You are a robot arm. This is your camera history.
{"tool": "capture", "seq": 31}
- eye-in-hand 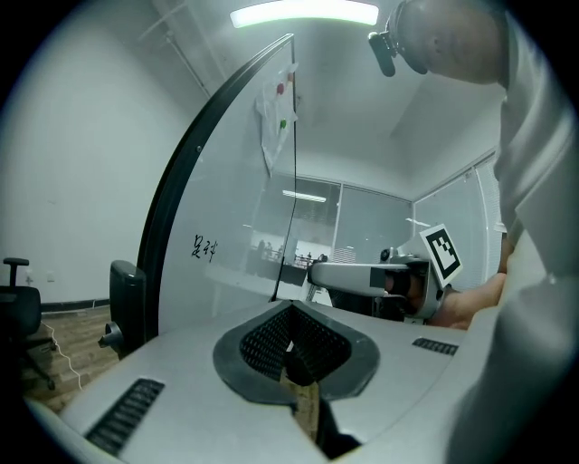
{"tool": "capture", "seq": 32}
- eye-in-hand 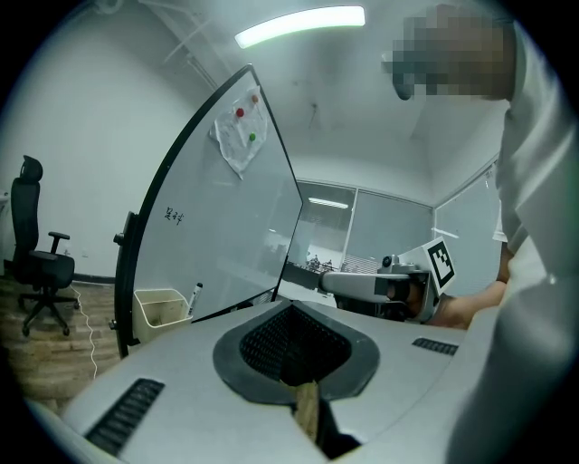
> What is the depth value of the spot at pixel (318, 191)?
2.04 m
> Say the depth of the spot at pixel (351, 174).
1.93 m
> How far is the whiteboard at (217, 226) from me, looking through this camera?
0.42 m
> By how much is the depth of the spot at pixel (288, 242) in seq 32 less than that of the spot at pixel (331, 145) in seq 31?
0.74 m
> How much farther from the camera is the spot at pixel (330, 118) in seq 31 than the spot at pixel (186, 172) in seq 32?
1.72 m
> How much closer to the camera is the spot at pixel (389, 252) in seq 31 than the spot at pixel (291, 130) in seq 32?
2.31 m
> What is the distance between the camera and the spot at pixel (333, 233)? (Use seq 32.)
1.87 m
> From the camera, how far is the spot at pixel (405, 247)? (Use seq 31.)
0.15 m
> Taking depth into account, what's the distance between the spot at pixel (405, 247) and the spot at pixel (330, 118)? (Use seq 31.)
2.85 m
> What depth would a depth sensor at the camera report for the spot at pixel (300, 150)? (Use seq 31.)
2.09 m
